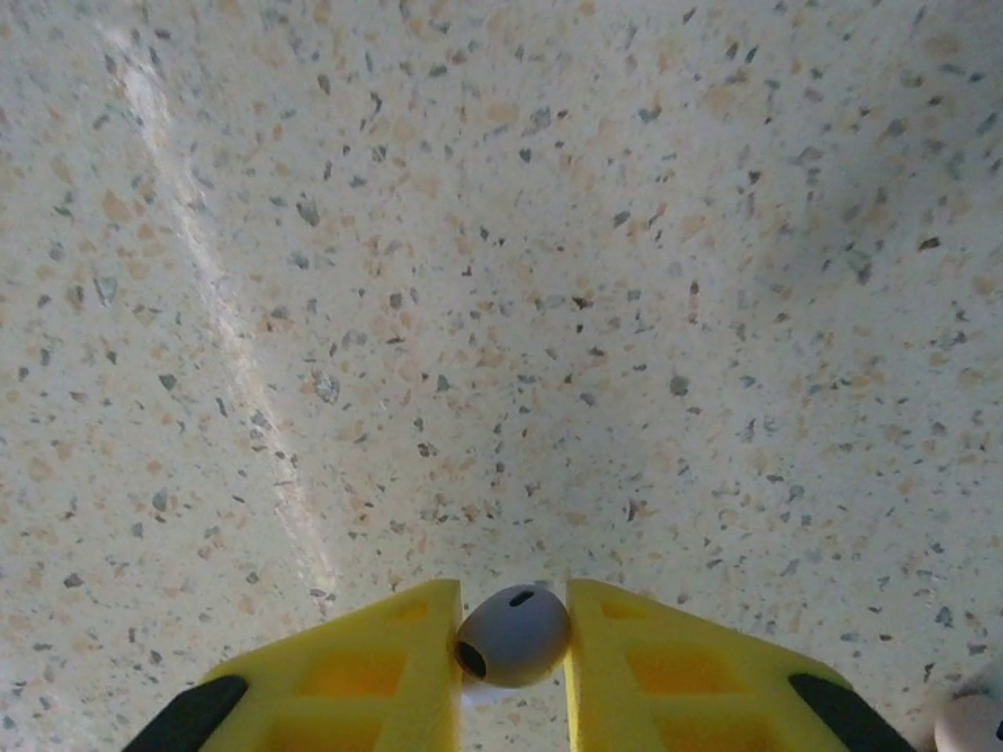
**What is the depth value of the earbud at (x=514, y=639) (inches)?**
3.2 inches or so.

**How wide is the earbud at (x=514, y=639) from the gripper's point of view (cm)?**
It measures about 1.6 centimetres.

